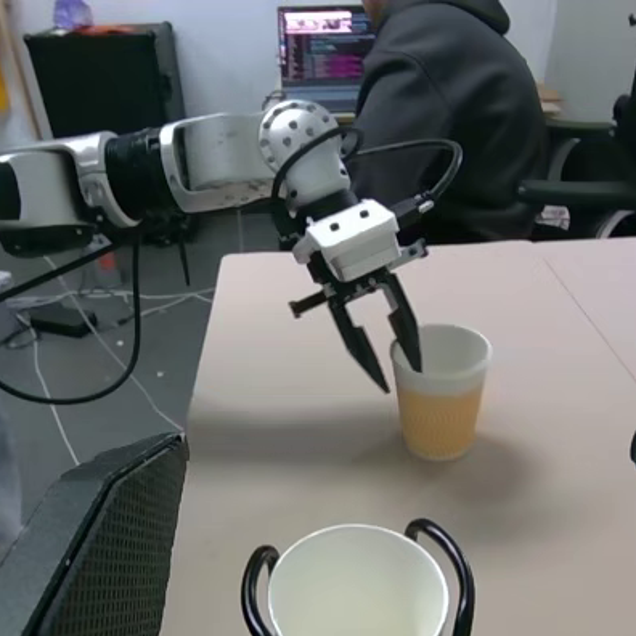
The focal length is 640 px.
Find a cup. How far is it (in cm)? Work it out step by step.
Pixel: (439, 397)
Edge pixels: (441, 325), (441, 460)
Apparent size = 460 − 325 = 135 px
Actual size ≈ 9.9 cm
Depth = focal length × actual size ÷ apparent size = 640 × 9.9 ÷ 135 = 46.9 cm
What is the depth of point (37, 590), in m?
0.061
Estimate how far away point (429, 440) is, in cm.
46.4
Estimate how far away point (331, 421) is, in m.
0.502
